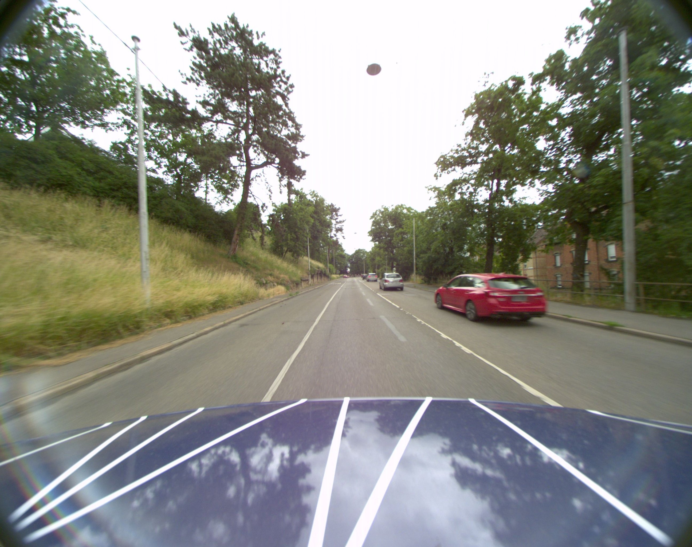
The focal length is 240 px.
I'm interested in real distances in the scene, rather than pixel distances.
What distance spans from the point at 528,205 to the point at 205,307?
2018cm

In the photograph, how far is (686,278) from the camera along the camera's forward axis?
7.28 meters

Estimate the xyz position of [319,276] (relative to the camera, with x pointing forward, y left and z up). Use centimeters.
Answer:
(4649, 522, -3)

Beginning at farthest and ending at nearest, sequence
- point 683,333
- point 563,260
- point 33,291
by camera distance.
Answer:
point 563,260 > point 33,291 > point 683,333

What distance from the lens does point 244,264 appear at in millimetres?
21860

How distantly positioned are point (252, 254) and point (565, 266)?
43.5 m

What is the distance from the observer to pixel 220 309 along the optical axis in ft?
35.3

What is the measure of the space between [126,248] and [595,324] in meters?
20.1

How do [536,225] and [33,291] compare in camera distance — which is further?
[536,225]

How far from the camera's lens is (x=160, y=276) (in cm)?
1067

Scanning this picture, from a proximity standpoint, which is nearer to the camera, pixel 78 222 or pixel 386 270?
pixel 78 222

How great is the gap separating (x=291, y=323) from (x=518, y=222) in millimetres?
15147

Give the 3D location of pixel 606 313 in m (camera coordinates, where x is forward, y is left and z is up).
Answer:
(7.96, -8.50, -1.24)

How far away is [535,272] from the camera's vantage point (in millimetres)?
42623

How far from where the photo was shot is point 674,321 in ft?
21.3

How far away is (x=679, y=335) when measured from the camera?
5.57 m

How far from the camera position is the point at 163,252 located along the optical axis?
47.8 ft

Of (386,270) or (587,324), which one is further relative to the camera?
(386,270)

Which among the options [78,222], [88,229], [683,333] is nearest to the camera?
[683,333]

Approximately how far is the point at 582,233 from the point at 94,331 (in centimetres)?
1695

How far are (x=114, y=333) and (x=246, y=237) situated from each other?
2107 centimetres

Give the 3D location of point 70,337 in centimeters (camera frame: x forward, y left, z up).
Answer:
(519, 591, -130)

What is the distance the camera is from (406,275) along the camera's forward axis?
39.8m
